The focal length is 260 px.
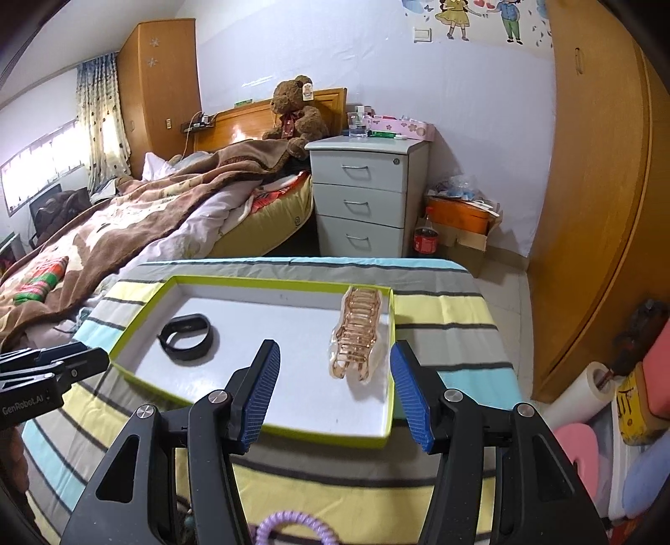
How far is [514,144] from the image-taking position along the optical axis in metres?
0.84

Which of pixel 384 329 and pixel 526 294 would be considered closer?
pixel 384 329

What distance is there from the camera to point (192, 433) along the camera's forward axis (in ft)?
0.18

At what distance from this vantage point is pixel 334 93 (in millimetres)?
1068

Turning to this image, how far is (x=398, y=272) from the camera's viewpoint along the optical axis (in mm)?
324

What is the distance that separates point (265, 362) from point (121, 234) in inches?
34.07

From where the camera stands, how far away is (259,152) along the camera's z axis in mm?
1005

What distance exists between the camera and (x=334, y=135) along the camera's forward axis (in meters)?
1.14

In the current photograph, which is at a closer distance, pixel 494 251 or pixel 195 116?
pixel 494 251

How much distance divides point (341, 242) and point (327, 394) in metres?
0.93

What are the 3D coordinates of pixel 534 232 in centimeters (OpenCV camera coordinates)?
(102.4, -24.8, 100.4)

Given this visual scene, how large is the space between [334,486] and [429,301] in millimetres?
213

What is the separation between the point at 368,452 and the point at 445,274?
0.787 ft

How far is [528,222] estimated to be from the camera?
999 millimetres

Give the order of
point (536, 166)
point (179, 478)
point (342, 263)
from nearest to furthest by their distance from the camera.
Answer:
point (179, 478), point (342, 263), point (536, 166)

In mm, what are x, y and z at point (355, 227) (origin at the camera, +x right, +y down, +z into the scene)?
(90, -215, 1017)

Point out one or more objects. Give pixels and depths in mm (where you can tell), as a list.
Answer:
- green-edged tray (268,281): 274 mm
- teddy bear (296,112): 997 mm
- purple coil tie (291,530)

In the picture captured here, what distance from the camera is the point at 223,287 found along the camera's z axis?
28.8 centimetres
